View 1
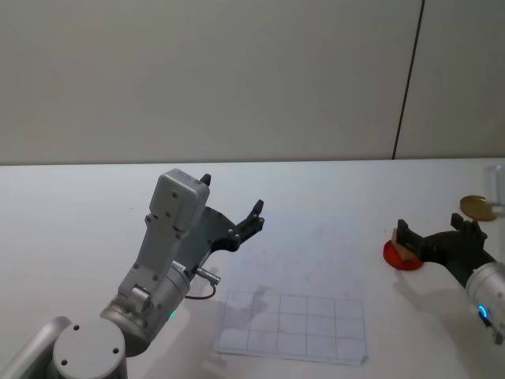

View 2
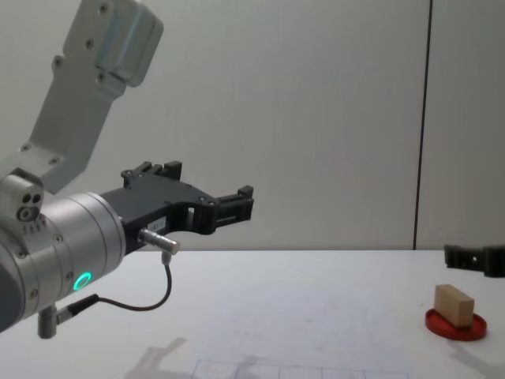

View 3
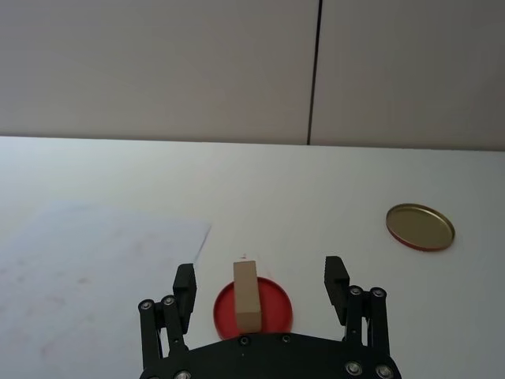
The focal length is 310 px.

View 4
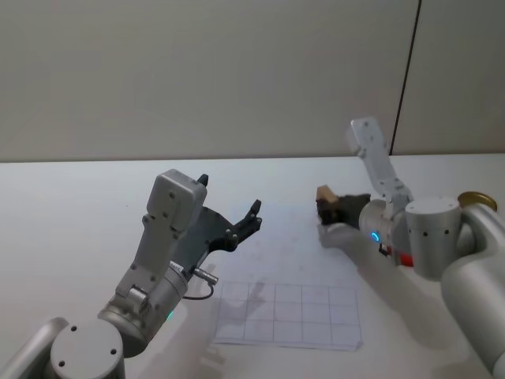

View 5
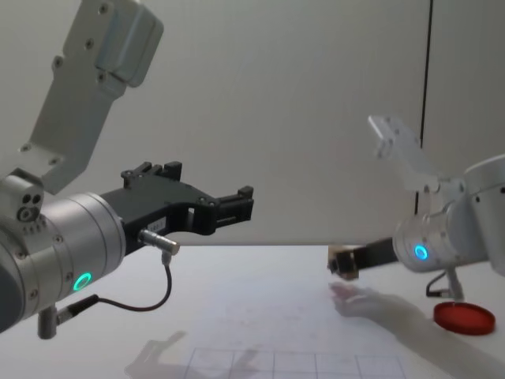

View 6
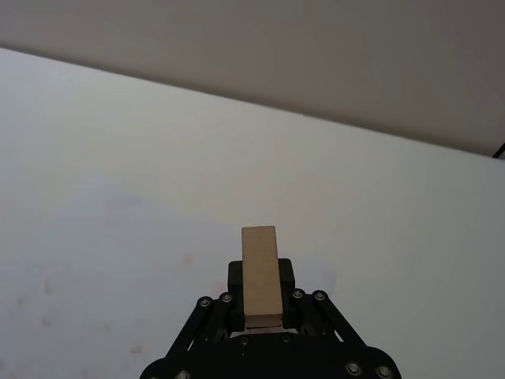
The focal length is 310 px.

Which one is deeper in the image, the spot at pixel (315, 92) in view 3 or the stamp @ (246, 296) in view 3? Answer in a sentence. I'd go with the spot at pixel (315, 92) in view 3.
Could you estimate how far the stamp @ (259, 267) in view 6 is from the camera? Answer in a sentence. That's 15.5 cm.
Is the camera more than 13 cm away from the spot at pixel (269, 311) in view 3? Yes.
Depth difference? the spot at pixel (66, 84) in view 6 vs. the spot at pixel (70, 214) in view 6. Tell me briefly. Just about 10.3 cm.
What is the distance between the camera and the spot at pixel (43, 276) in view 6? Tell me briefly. Estimated at 21.4 cm.
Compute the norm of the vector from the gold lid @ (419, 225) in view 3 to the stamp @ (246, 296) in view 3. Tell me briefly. Approximately 21.0 cm.
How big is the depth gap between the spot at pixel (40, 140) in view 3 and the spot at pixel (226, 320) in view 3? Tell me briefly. Roughly 24.4 cm farther from the camera.
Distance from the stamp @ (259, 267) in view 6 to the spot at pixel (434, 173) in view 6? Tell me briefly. Straight line: 19.8 cm.
